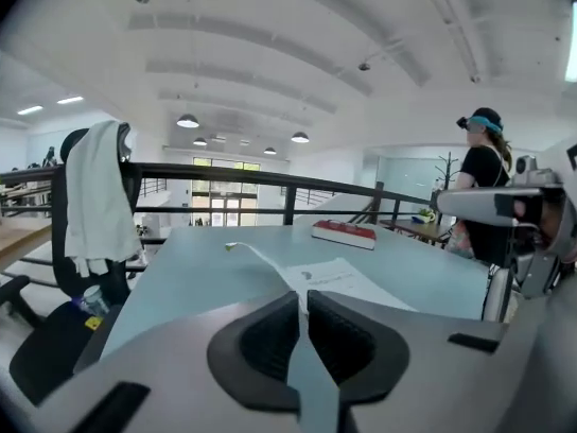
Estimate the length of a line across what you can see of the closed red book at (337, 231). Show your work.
Real size ≈ 27.3 cm
Edges: (313, 226), (376, 240)
Apparent size = sqrt((376 - 313)^2 + (240 - 226)^2) = 65 px
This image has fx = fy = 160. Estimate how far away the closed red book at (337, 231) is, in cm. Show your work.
Depth = focal length * real size / apparent size = 160 * 27.3 / 65 = 67.2 cm
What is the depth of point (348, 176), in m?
5.024
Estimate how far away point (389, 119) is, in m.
3.495
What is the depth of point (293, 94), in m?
4.049
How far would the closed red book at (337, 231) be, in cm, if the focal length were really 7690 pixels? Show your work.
Depth = focal length * real size / apparent size = 7690 * 27.3 / 65 = 3229.8 cm
